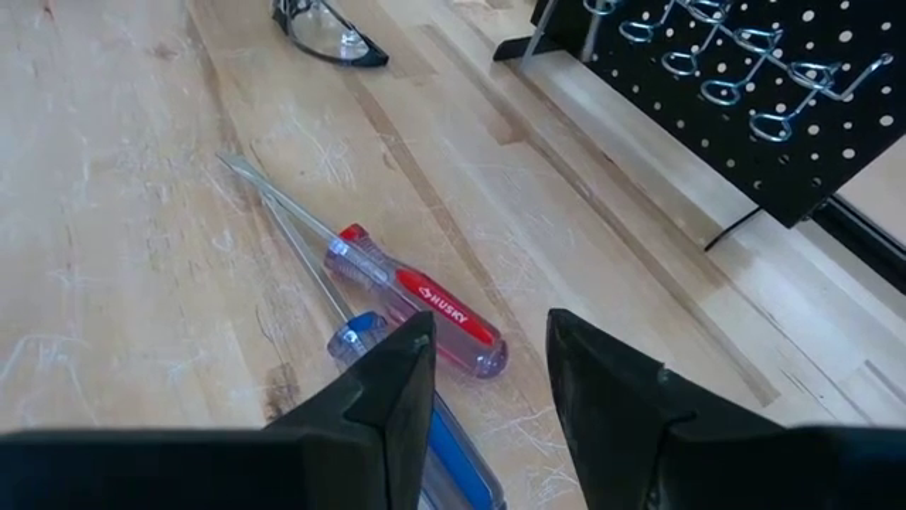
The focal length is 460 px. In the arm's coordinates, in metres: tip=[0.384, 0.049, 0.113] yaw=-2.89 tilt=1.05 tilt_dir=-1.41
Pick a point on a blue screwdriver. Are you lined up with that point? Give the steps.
Blue screwdriver: pixel (456, 451)
Where the gripper would land if lowered straight down: (428, 467)
Offset right in the image ≈ 0.010 m
Offset up in the image ≈ 0.004 m
Image right, in the arm's axes = (cos(yaw), sin(yaw)) = (cos(-2.89), sin(-2.89)) = (-0.969, -0.249)
Image up, in the arm's axes = (-sin(yaw), cos(yaw)) = (0.249, -0.969)
Move = offset right × image right + offset up × image up = 0.010 × (-0.969, -0.249) + 0.004 × (0.249, -0.969) = (-0.009, -0.006) m
Target = tip + move = (0.384, 0.049) + (-0.009, -0.006) = (0.375, 0.043) m
Distance to move = √((-0.009)² + (-0.006)²) = 0.011 m
Lined up (within 0.02 m)? 0.011 < 0.02, so yes
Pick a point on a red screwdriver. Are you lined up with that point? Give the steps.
Red screwdriver: pixel (412, 301)
Where the gripper would land if lowered straight down: (428, 467)
Offset right in the image ≈ -0.014 m
Offset up in the image ≈ 0.072 m
Image right, in the arm's axes = (cos(yaw), sin(yaw)) = (cos(-2.89), sin(-2.89)) = (-0.969, -0.249)
Image up, in the arm's axes = (-sin(yaw), cos(yaw)) = (0.249, -0.969)
Move = offset right × image right + offset up × image up = -0.014 × (-0.969, -0.249) + 0.072 × (0.249, -0.969) = (0.031, -0.066) m
Target = tip + move = (0.384, 0.049) + (0.031, -0.066) = (0.415, -0.017) m
Distance to move = √(0.031² + (-0.066)²) = 0.073 m
Lined up (within 0.02 m)? 0.073 ≥ 0.02, so no
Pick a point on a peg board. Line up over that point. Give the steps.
Peg board: pixel (793, 98)
Where the gripper would land if lowered straight down: (428, 467)
Offset right in the image ≈ 0.227 m
Offset up in the image ≈ 0.217 m
Image right, in the arm's axes = (cos(yaw), sin(yaw)) = (cos(-2.89), sin(-2.89)) = (-0.969, -0.249)
Image up, in the arm's axes = (-sin(yaw), cos(yaw)) = (0.249, -0.969)
Move = offset right × image right + offset up × image up = 0.227 × (-0.969, -0.249) + 0.217 × (0.249, -0.969) = (-0.166, -0.267) m
Target = tip + move = (0.384, 0.049) + (-0.166, -0.267) = (0.218, -0.218) m
Distance to move = √((-0.166)² + (-0.267)²) = 0.314 m
Already lined up (within 0.02 m)? 0.314 ≥ 0.02, so no
